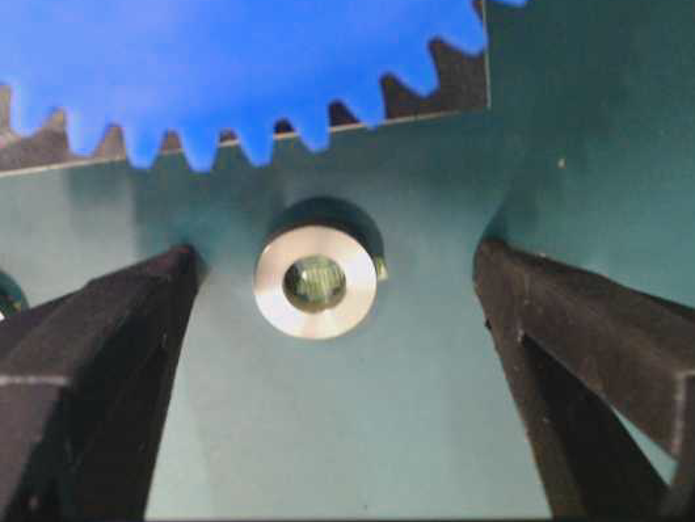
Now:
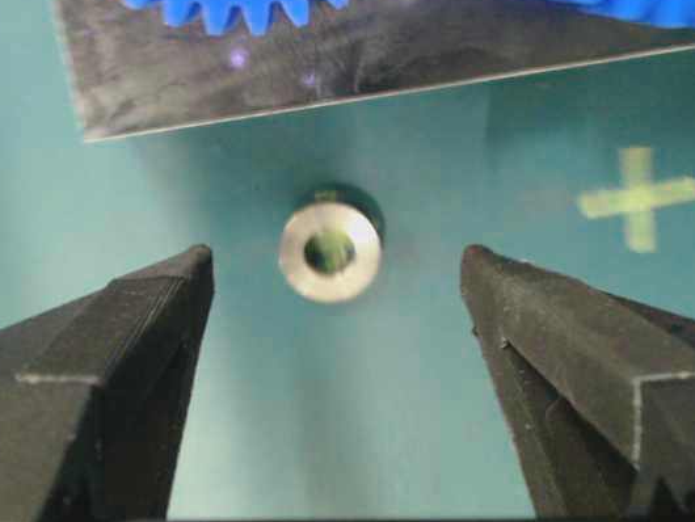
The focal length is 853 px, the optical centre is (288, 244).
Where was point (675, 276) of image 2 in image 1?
[362, 360]
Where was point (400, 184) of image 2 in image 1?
[37, 258]
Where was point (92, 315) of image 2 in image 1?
on the gripper
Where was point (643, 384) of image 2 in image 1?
on the gripper
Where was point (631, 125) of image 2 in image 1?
[295, 195]
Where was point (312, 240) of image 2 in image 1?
out of view
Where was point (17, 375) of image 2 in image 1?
on the gripper
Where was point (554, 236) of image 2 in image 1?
[220, 316]
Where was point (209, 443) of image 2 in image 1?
out of view
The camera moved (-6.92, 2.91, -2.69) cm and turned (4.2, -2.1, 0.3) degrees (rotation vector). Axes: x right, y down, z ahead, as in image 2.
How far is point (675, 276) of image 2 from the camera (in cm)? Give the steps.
Match in image 1: (362, 360)
Lens distortion: small
With the camera's turn undone = (362, 360) rotated by (-4.2, 2.1, -0.3) degrees = (396, 425)
Parallax in x = 396 - 675 = -279 px
Pixels from centre = 396 - 288 = 108 px
Depth = (focal length * move right - pixels from centre * move ahead) / parallax = (853 * (-6.92) - 108 * (-2.69)) / (-279) = (-5902.76 - (-290.52)) / (-279) = -5612.24 / (-279) = 20.1 cm
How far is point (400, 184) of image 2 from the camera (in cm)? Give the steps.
Match in image 1: (37, 258)
Lens distortion: small
With the camera's turn undone = (37, 258) rotated by (-4.2, 2.1, -0.3) degrees = (70, 322)
Parallax in x = 70 - 400 = -330 px
Pixels from centre = 70 - 288 = -218 px
Depth = (focal length * move right - pixels from centre * move ahead) / parallax = (853 * (-6.92) - (-218) * (-2.69)) / (-330) = (-5902.76 - 586.42) / (-330) = -6489.18 / (-330) = 19.7 cm
